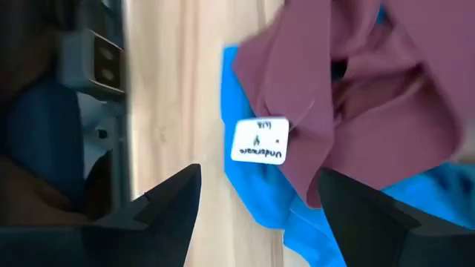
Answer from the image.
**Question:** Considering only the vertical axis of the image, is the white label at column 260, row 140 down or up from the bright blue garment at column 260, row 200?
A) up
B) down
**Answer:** A

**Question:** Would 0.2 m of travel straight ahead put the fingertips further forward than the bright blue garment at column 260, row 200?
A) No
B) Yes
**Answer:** B

